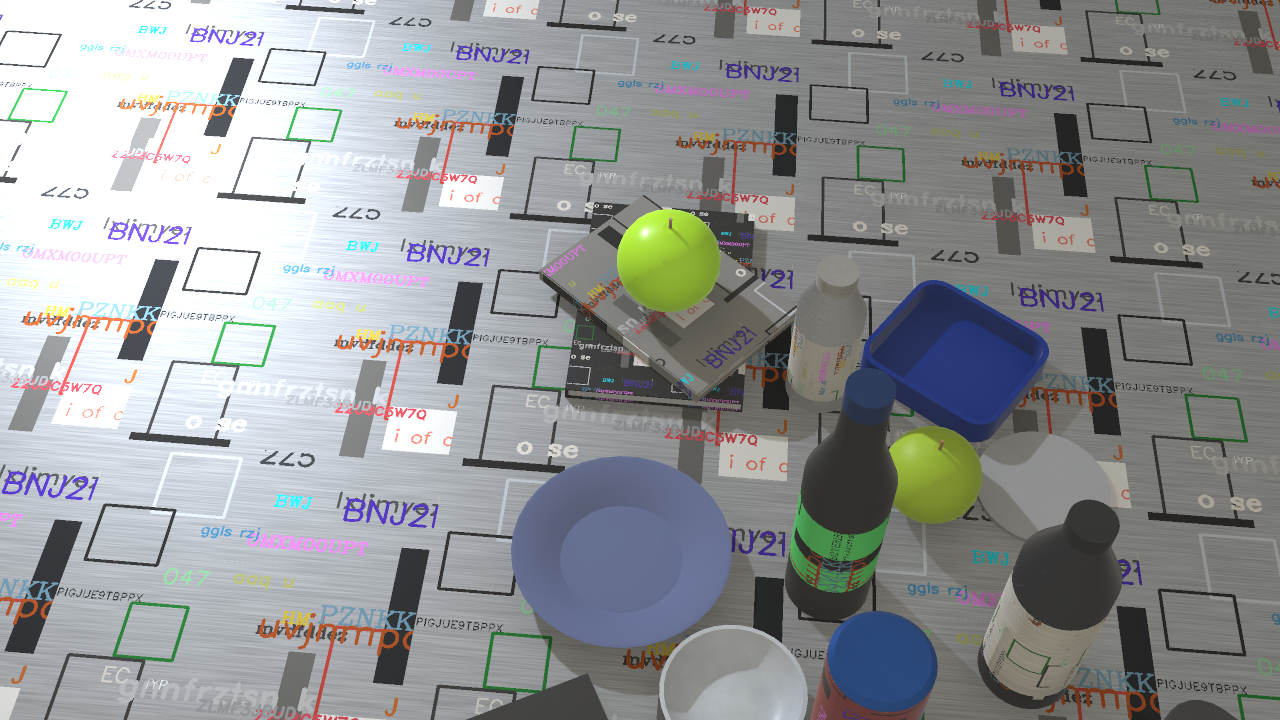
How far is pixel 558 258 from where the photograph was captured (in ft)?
3.966

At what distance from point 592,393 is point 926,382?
0.860 ft

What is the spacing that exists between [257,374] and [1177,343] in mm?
734

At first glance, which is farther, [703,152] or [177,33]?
[177,33]

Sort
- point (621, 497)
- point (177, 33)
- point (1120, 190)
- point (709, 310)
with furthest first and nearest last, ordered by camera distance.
1. point (177, 33)
2. point (1120, 190)
3. point (709, 310)
4. point (621, 497)

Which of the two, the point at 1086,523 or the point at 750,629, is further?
the point at 750,629

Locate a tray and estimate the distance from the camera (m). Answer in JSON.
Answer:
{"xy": [956, 359], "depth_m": 1.173}

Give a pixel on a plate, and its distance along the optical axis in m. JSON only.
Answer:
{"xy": [621, 552], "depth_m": 1.060}

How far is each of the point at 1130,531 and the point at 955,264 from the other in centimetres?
27.6

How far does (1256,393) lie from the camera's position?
3.806 ft

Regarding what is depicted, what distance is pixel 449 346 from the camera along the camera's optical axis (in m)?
1.179

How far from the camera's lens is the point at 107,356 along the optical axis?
1.168 m

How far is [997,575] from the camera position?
105.7cm

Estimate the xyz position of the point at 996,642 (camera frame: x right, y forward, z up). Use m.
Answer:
(0.234, 0.967, -0.185)

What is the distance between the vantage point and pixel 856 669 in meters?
0.877

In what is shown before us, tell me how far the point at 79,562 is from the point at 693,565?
1.437ft

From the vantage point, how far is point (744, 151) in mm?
1320

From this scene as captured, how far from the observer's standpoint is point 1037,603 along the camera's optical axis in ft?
2.950

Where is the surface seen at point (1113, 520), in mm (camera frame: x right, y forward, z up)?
(278, 866, -94)
